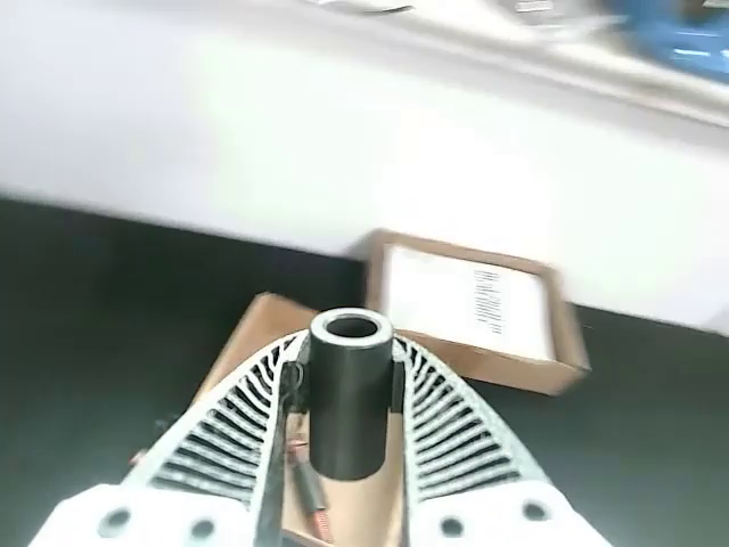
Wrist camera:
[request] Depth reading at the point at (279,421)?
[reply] roughly 9.8 centimeters
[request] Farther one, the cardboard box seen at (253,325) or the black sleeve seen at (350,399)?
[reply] the cardboard box
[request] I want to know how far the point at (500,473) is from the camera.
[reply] roughly 8.5 centimeters
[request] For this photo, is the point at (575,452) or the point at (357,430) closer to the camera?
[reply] the point at (357,430)
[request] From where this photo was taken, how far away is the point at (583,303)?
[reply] roughly 56.5 centimeters
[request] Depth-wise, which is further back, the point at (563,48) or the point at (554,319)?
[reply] the point at (554,319)
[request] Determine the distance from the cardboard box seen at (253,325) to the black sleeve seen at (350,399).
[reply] roughly 31.8 centimeters
